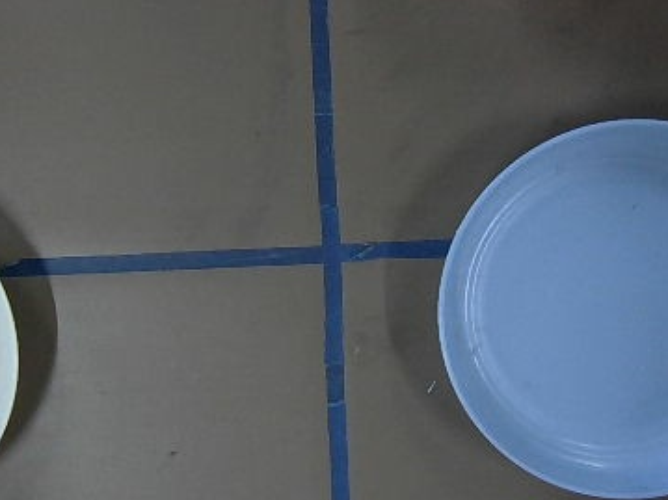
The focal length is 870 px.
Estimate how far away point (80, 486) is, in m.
0.496
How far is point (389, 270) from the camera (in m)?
0.481
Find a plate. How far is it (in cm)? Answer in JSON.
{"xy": [635, 289], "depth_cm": 47.2}
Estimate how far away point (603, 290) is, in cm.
47.3
